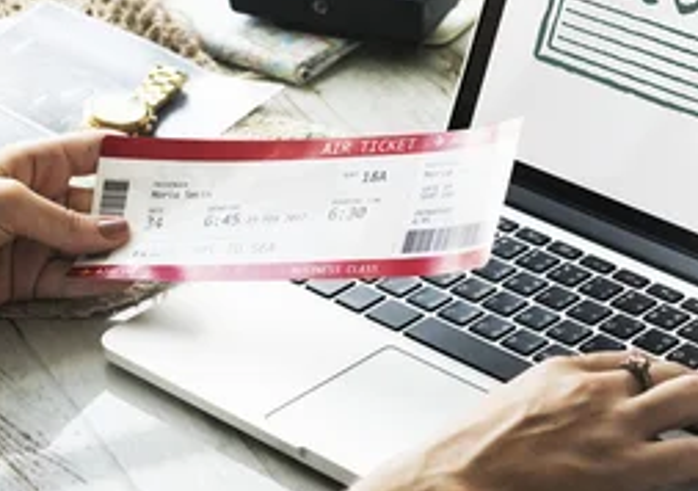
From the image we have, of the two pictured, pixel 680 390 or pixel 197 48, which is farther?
pixel 197 48

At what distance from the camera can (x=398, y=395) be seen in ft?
4.05

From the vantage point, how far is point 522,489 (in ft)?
3.61

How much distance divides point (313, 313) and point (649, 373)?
0.22 m

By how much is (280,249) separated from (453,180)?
11 cm

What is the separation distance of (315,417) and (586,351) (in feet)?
0.50

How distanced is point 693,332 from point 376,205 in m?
0.20

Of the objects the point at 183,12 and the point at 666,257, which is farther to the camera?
the point at 183,12

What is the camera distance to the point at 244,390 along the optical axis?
124cm

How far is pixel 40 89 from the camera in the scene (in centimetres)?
150

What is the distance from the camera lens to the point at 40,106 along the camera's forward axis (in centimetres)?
149

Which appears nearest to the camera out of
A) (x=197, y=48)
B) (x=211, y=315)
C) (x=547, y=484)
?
(x=547, y=484)

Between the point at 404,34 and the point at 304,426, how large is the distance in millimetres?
425

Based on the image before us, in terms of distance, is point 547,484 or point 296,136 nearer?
point 547,484

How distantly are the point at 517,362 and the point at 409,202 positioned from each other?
0.13m

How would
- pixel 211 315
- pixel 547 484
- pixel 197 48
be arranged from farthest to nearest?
pixel 197 48 → pixel 211 315 → pixel 547 484

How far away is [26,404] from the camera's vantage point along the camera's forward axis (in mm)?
1266

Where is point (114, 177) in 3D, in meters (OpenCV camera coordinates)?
(-0.14, -0.04, 1.38)

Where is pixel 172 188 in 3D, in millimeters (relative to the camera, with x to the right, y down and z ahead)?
(-105, -34, 1365)

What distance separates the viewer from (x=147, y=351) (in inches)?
50.3

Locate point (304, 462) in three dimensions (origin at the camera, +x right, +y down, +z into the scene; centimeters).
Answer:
(-2, 11, 120)

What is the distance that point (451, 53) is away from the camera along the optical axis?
1561 mm

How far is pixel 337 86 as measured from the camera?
153 centimetres
